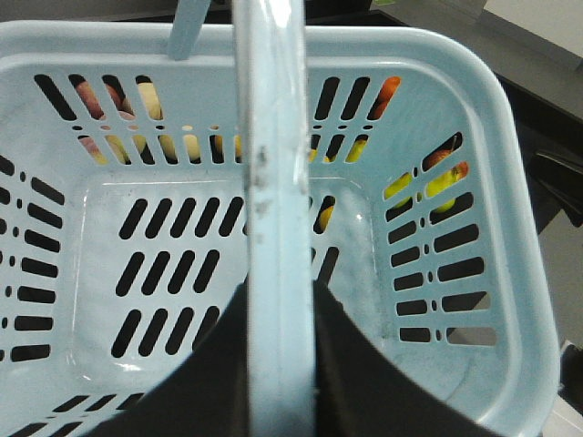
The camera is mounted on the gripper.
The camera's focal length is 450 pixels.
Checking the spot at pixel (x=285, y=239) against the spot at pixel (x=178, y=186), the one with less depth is the spot at pixel (x=285, y=239).
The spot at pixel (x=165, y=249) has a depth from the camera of 335 millimeters.
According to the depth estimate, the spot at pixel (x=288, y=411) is 79 millimeters from the camera.
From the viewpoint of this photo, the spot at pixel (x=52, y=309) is 293 millimeters away.
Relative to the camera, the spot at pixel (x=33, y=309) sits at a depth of 276 millimeters.
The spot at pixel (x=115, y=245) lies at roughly 331 millimeters from the camera.
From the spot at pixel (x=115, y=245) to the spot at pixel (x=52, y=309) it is 59 millimeters.
